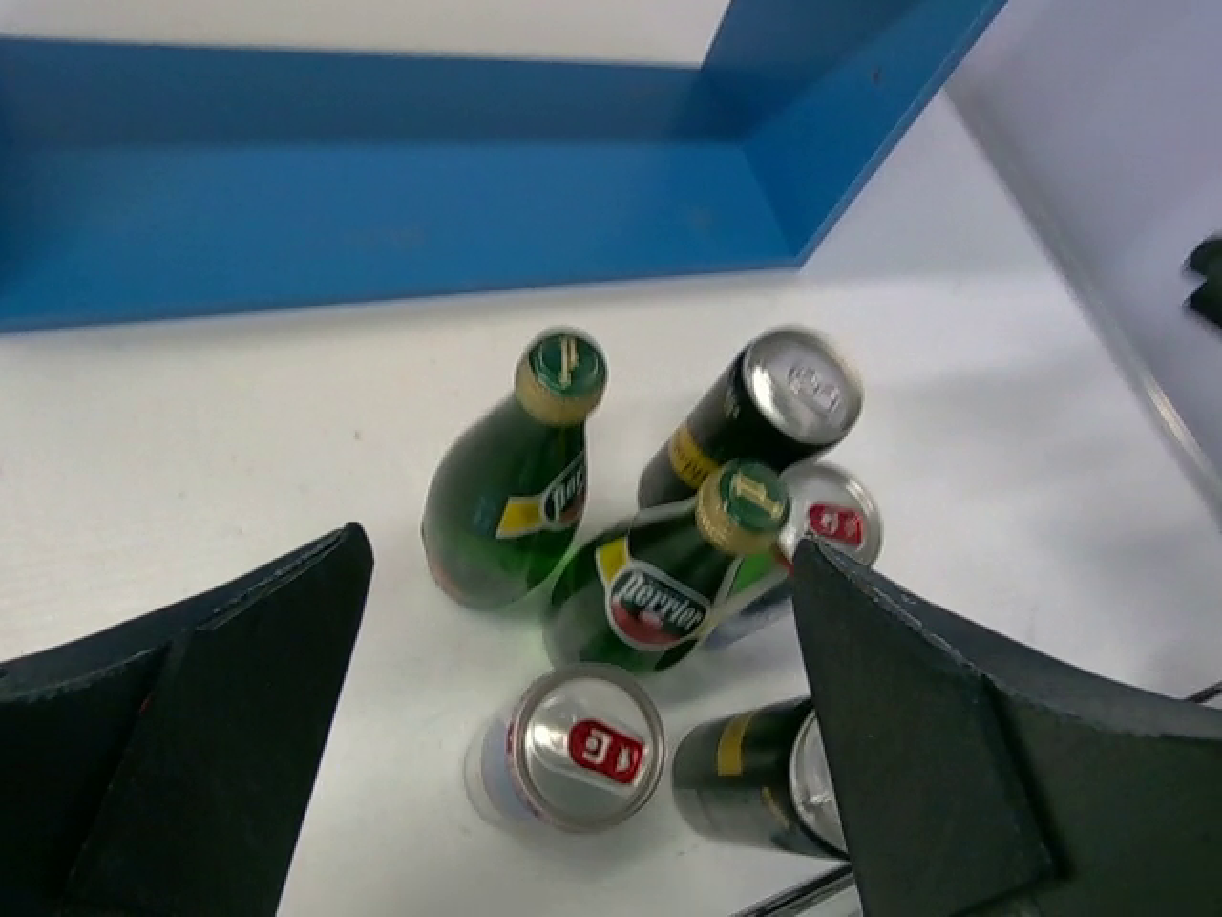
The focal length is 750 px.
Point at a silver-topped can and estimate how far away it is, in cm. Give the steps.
Position in the image: (569, 755)
Edges: (565, 667), (565, 831)
Size in the image = 831 - 667 = 164 px
True size ~ 4.9 cm
Distance from the camera = focal length * true size / size in the image = 750 * 4.9 / 164 = 22.4 cm
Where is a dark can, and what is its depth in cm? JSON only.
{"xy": [783, 402], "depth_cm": 30.3}
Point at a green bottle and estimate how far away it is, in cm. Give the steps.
Position in the image: (506, 491)
Edges: (465, 431), (583, 509)
Size in the image = sqrt((583 - 465)**2 + (509 - 431)**2) = 141 px
True size ~ 5.5 cm
Distance from the camera = focal length * true size / size in the image = 750 * 5.5 / 141 = 29.3 cm
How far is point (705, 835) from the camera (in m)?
0.356
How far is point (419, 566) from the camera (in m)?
0.378
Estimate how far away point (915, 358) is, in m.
0.548
